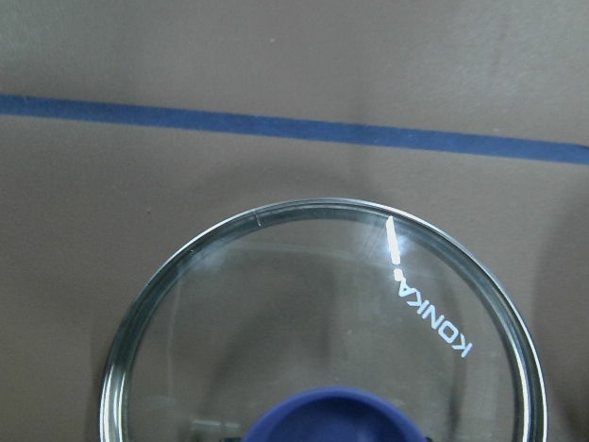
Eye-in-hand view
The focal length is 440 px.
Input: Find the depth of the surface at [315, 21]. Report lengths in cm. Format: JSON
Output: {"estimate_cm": 21.7}
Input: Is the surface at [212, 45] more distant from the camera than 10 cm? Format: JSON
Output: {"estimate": true}
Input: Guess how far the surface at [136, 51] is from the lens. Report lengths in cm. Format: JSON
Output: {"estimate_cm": 21.5}
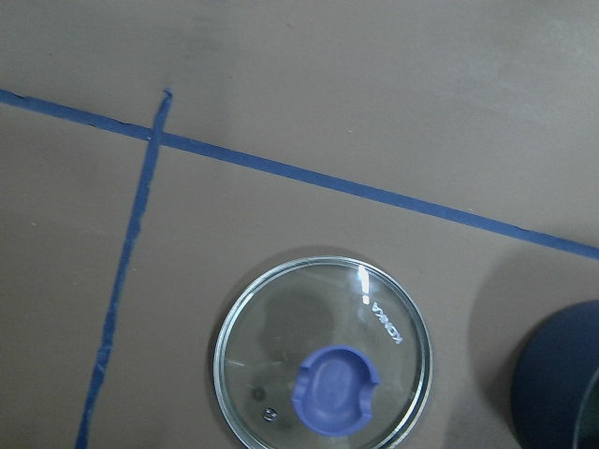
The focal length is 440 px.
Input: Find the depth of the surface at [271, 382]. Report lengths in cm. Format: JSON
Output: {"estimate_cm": 34.5}
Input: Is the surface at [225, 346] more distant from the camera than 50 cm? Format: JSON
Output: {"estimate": false}
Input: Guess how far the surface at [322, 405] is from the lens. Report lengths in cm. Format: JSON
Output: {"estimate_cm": 29.8}
